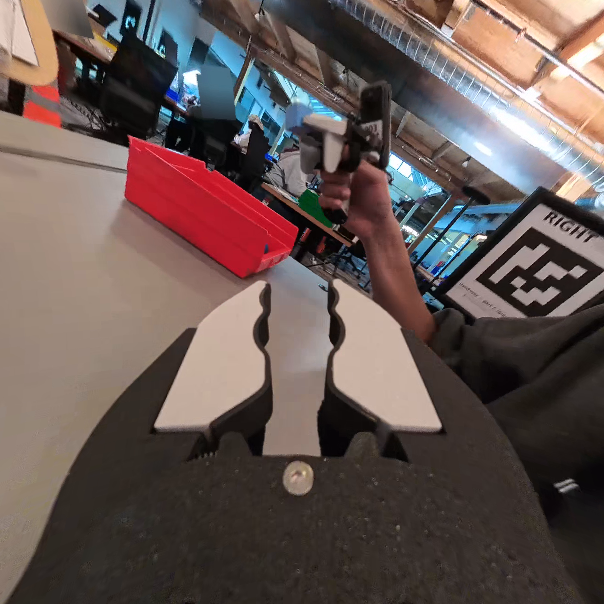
1. distance from camera to the dark sleeve at (522,359), in millimeters? Tell me briefly.
About 301 millimetres.
2. How far off is the spot at pixel (181,388) from whoever took this picture, in millimeters? Answer in a sentence.
The depth is 71 millimetres.
3. The spot at pixel (379,98) from the dark sleeve at (522,359), distance, in millimeters? Tell me briefly.
Roughly 400 millimetres.
4. Estimate depth: the bench at (81,294). Measure in millimeters. Tell me briefly.
Estimated at 247 millimetres.
